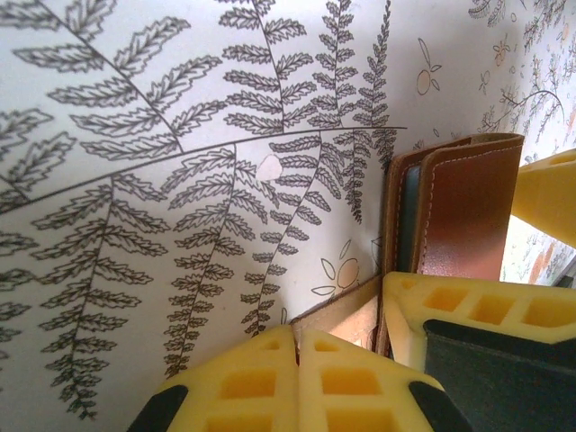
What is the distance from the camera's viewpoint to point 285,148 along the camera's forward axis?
3.20 inches

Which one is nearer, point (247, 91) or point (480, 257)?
point (247, 91)

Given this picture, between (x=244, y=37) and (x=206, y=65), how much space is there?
0.033 feet

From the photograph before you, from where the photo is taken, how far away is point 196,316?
0.08 m

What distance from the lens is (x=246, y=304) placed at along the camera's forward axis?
0.09 meters

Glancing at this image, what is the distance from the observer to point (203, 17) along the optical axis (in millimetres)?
61

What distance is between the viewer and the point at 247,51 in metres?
0.07

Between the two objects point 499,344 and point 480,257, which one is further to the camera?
point 480,257

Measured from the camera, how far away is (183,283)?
7.2 cm

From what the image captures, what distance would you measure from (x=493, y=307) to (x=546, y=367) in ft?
0.08

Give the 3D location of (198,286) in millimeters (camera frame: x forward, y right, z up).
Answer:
(74, -20, -15)

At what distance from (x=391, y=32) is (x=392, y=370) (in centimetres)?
8.6

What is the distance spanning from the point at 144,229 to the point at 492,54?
154 millimetres

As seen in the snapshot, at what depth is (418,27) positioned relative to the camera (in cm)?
10.5

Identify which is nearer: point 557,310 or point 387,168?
point 557,310

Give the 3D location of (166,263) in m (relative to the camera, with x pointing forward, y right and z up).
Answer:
(0.068, -0.024, -0.009)

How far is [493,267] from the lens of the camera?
15.1 centimetres

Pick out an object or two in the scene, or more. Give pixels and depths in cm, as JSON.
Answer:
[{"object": "card holder", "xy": [464, 207], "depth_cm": 11.9}]
